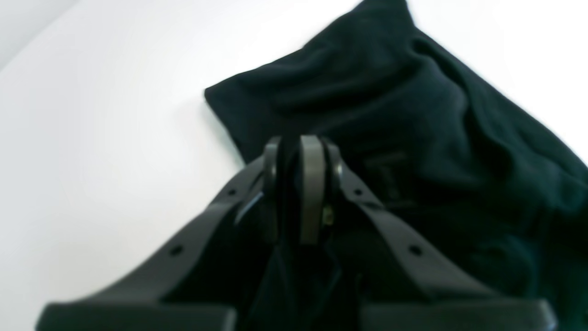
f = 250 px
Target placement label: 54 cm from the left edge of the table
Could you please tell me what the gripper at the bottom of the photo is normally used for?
Grasping and holding objects
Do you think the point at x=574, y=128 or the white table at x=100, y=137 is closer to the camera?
the point at x=574, y=128
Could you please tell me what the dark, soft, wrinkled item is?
It is a crumpled piece of dark cloth.
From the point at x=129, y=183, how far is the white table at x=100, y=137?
3.0 inches
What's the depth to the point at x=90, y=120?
11.4 inches
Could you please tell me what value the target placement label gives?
54 cm
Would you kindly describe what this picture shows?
A gripper is positioned over a crumpled piece of dark fabric lying on a plain white surface.
